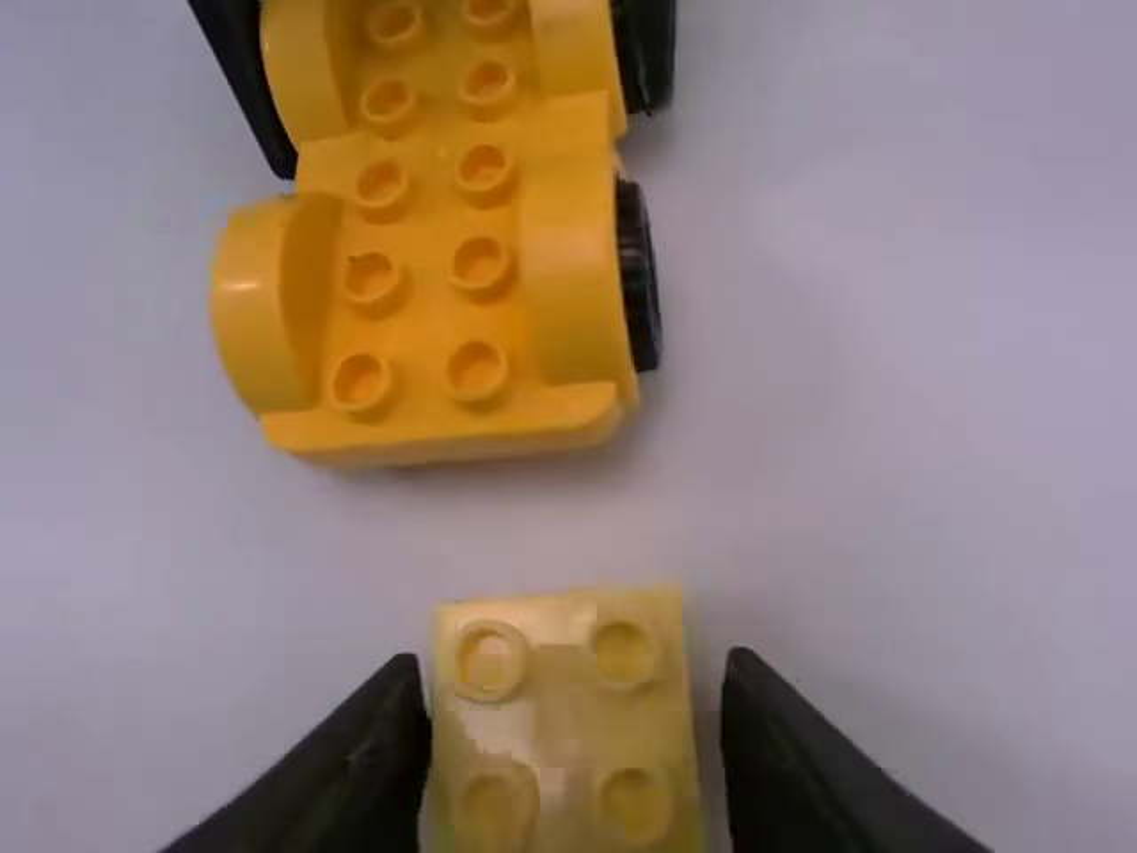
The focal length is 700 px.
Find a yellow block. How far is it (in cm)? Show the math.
Pixel: (420, 310)
Edge pixels: (224, 238), (612, 218)
Span in the image = sqrt((612 - 224)^2 + (238 - 218)^2) = 389 px
Physical span ≈ 5.5 cm
Distance from the camera = focal length * physical span / span in the image = 700 * 5.5 / 389 = 9.9 cm
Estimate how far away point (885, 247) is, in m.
0.12
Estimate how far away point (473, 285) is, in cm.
9.8
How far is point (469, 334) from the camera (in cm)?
9.9
